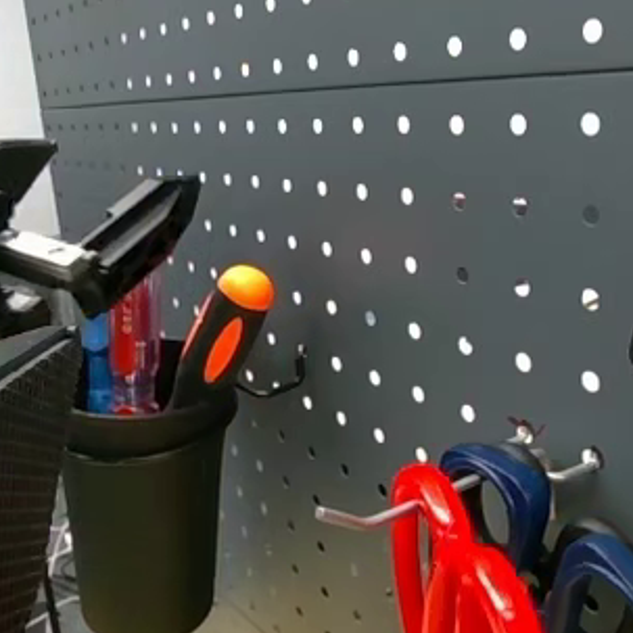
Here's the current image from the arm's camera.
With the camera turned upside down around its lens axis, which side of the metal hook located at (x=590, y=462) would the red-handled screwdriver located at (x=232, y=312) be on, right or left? Right
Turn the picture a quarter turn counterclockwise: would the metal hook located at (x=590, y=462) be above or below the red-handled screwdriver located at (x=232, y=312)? Above
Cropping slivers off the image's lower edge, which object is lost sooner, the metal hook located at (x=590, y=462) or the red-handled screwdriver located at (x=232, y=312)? The metal hook
